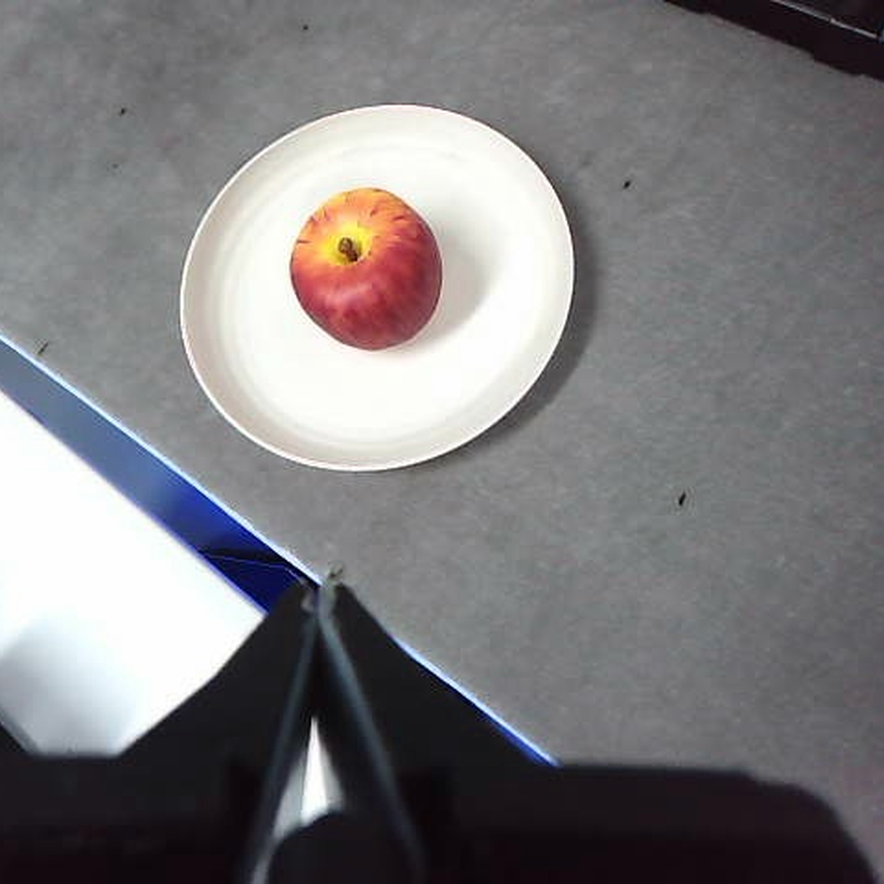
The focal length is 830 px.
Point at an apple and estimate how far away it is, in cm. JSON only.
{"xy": [363, 266], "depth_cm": 37.0}
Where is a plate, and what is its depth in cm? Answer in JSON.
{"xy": [326, 404], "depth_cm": 41.8}
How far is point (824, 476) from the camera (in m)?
0.367
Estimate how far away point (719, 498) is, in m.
0.374
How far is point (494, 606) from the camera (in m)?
0.382
